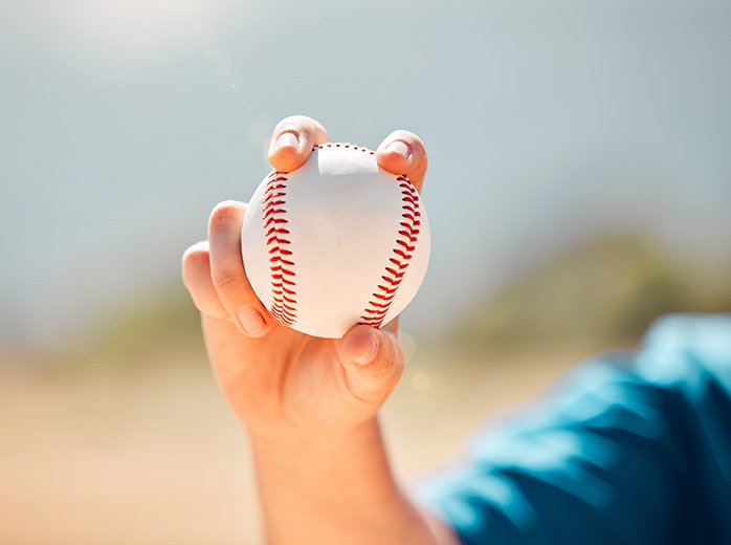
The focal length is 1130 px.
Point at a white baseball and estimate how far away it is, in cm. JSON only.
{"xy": [335, 242], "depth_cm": 43.0}
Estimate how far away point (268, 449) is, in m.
0.482
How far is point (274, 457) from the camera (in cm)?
48.3
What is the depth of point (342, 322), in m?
0.439
